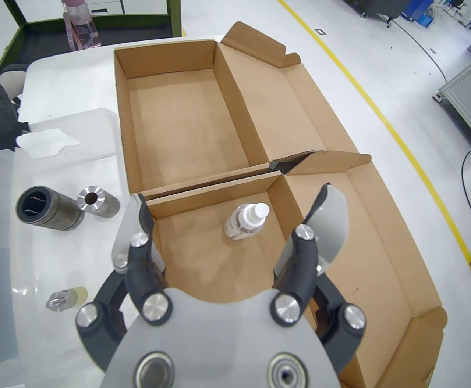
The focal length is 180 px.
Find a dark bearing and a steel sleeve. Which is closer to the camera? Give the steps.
Dark bearing: pixel (48, 211), depth ≈ 21.2 cm
Steel sleeve: pixel (97, 202), depth ≈ 24.3 cm
Compare the depths: 21.2 < 24.3
Answer: dark bearing
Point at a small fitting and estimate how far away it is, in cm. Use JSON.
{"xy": [66, 298], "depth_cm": 20.3}
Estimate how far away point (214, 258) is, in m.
0.281
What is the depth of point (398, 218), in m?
0.337
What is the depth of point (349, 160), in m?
0.338
